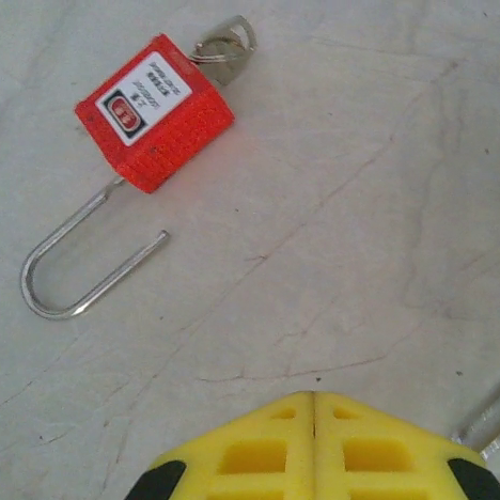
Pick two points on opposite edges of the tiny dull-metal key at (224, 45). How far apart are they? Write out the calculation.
True span ≈ 2.0 cm
Edge pixels: (209, 30), (245, 67)
Apparent span = √((245 − 209)² + (67 − 30)²) = 52 px
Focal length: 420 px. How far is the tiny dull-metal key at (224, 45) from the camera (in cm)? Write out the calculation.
Distance from the camera = focal length × true span / apparent span = 420 × 2.0 / 52 = 16.2 cm
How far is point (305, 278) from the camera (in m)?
0.14
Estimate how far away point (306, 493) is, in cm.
5.6
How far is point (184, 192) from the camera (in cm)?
15.8
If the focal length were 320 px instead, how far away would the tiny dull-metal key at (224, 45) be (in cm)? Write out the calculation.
Distance from the camera = focal length × true span / apparent span = 320 × 2.0 / 52 = 12.3 cm
